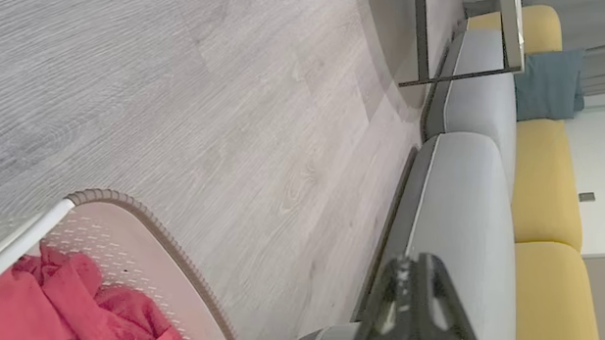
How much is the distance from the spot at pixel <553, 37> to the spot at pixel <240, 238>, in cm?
273.1 cm.
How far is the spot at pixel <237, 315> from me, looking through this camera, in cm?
80.1 cm.
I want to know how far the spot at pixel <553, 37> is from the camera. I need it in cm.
279.4 cm.
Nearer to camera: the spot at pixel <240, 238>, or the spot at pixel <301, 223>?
The spot at pixel <240, 238>.
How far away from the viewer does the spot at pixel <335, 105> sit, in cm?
125.3 cm.
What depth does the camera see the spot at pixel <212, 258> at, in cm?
77.5 cm.
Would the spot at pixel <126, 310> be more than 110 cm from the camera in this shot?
No.
